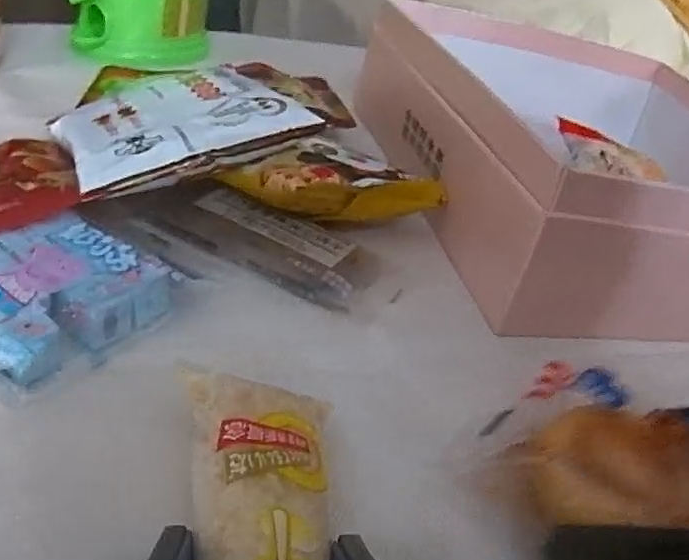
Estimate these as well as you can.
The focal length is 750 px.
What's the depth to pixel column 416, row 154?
33.3 centimetres
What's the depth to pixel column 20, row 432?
17.7 centimetres
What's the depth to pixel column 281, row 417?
15.9 centimetres
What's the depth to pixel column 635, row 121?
45.8 centimetres
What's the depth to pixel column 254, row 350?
22.5 centimetres
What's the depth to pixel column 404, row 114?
34.5 centimetres
